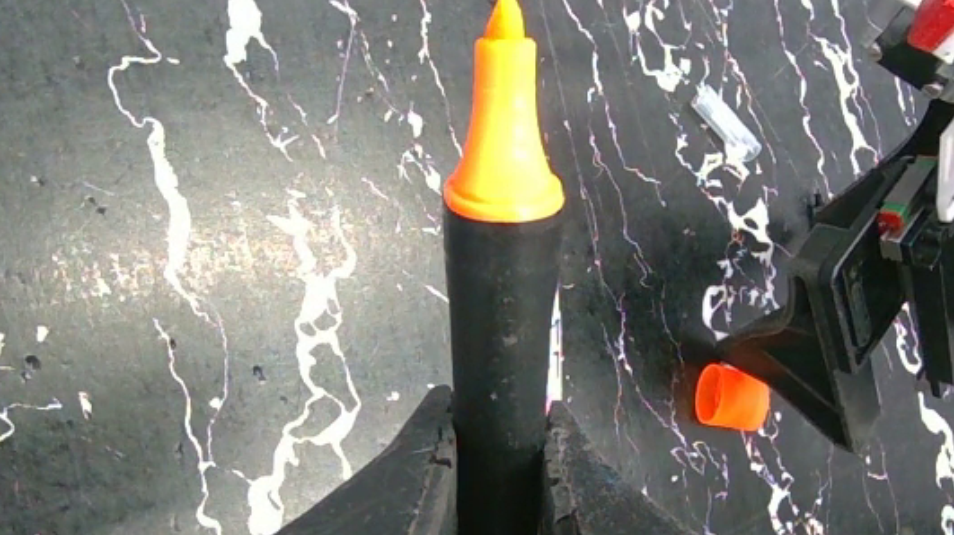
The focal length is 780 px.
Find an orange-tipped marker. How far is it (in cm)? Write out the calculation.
Pixel: (503, 329)
Opposite edges: (450, 315), (550, 315)
Span in the image = 550 - 450 = 100 px
Real span ≈ 1.4 cm
Distance = focal length * real span / span in the image = 780 * 1.4 / 100 = 10.9 cm
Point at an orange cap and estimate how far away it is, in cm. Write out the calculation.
Pixel: (732, 397)
Opposite edges: (696, 388), (768, 412)
Span in the image = sqrt((768 - 696)^2 + (412 - 388)^2) = 76 px
Real span ≈ 3.5 cm
Distance = focal length * real span / span in the image = 780 * 3.5 / 76 = 35.9 cm
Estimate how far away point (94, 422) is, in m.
0.229
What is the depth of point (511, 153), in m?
0.100
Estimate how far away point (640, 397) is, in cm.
33.6
